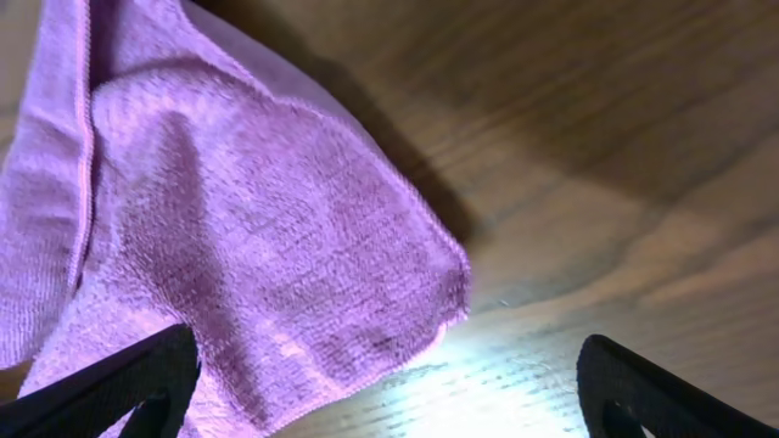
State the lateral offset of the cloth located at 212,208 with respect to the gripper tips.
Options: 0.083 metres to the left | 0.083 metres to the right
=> 0.083 metres to the left
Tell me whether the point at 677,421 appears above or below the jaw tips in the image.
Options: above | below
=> below
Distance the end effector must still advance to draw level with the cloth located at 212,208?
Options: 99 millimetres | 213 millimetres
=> 99 millimetres
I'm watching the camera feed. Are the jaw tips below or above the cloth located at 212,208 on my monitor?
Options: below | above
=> below
